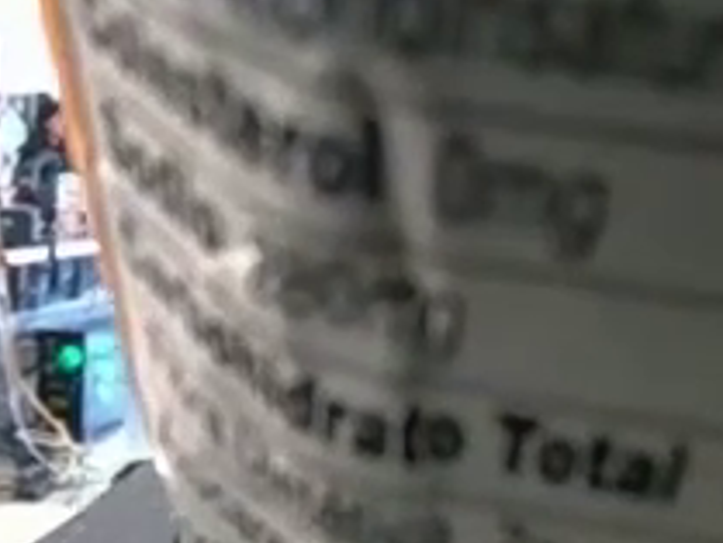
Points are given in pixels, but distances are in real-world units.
As the crow flies, pixel 489,77 to pixel 46,458 is 4.426 m.
Straight-line distance, pixel 63,351 to pixel 631,236: 4.716 m.
As for pixel 63,351 and pixel 506,19, the farther away is pixel 63,351.
Pixel 468,91 has a depth from the camera of 0.045 m.
The distance between the lens and pixel 631,236 is 0.045 m.
Of pixel 46,458 and pixel 302,354, the shallower in depth is pixel 302,354.
Pixel 302,354 and pixel 506,19 sit about 0.018 m from each other.
